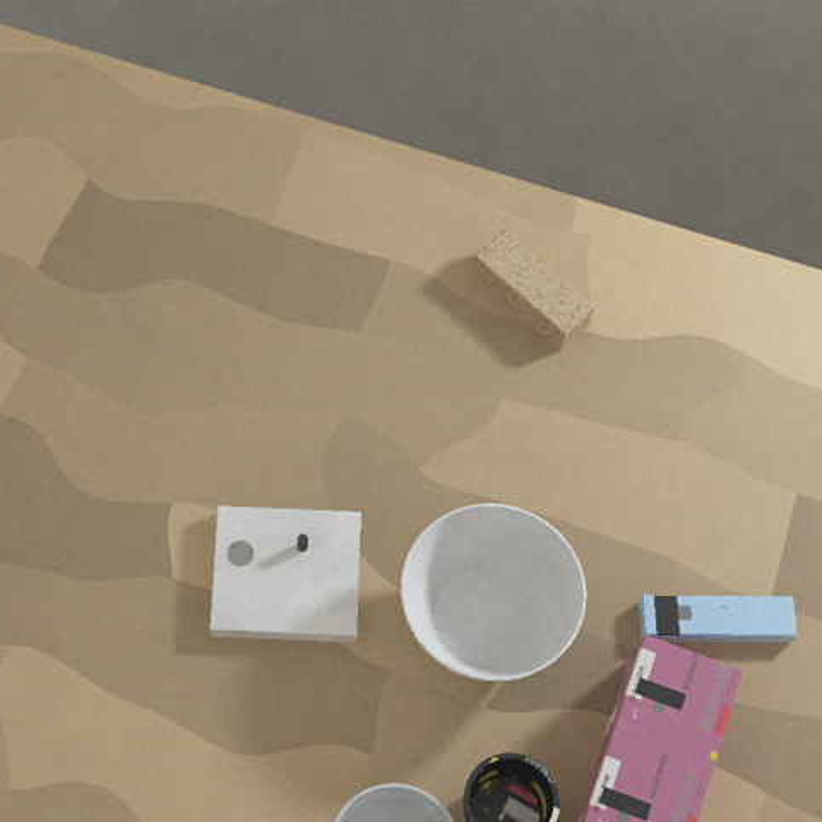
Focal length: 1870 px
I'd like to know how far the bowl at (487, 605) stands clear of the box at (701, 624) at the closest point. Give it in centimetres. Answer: ~4.5 cm
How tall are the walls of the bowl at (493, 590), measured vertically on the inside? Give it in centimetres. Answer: ~4.3 cm
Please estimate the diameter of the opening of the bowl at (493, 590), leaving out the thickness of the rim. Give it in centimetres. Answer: ~8.9 cm
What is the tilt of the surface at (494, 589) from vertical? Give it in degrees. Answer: ~90 deg
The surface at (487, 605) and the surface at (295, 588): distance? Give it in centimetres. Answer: ~9.9 cm
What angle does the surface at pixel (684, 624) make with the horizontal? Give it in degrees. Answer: ~1 deg
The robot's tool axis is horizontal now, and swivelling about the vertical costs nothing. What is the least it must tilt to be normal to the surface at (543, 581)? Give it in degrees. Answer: ~30 deg
